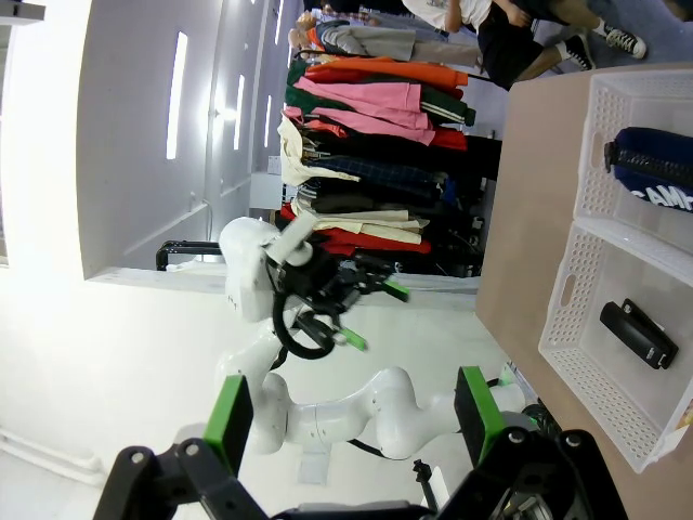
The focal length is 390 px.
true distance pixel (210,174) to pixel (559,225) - 12 feet
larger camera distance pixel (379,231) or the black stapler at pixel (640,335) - pixel (379,231)
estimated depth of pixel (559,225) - 2 feet
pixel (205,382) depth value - 6 feet
